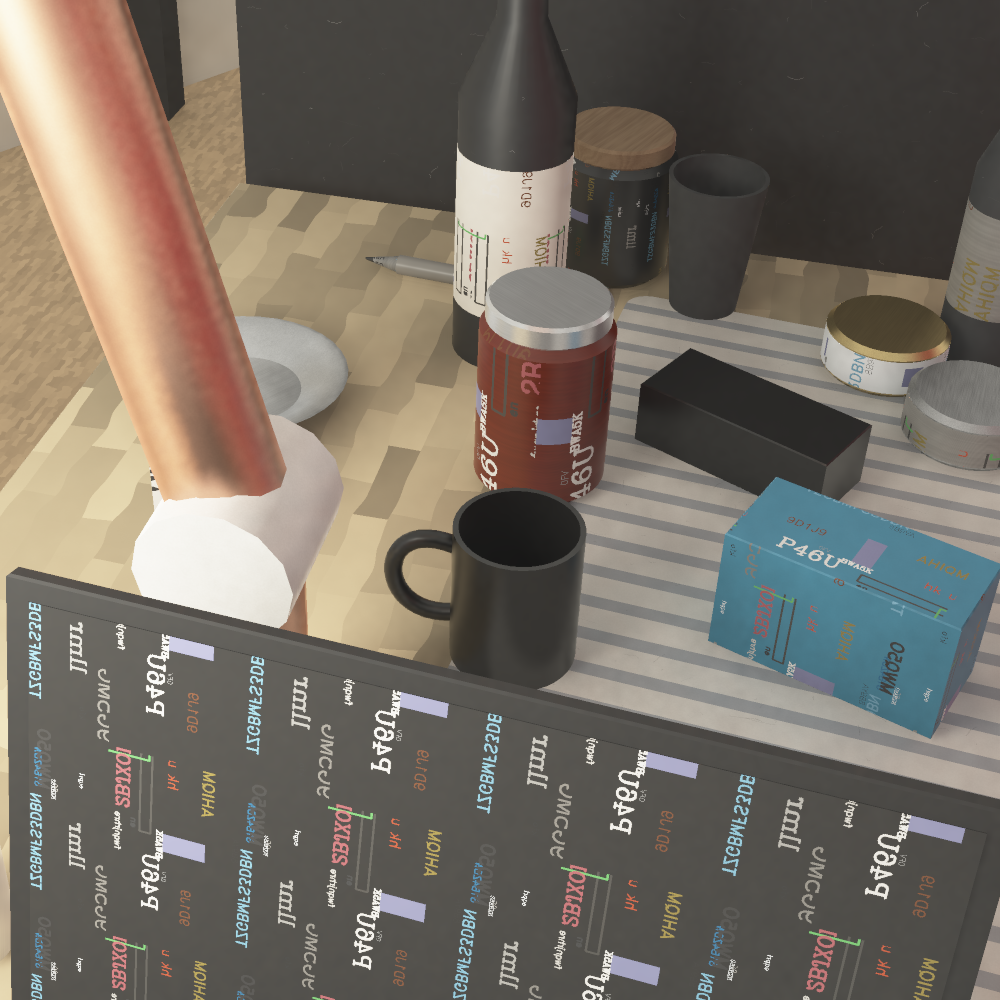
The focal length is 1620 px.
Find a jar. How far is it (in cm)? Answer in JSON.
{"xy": [620, 195], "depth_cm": 116.0}
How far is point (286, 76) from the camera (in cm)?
131.0
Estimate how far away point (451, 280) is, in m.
1.201
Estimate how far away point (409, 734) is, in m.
0.563
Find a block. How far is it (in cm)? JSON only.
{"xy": [749, 428], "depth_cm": 99.1}
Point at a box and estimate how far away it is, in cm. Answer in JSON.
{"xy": [852, 604], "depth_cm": 83.1}
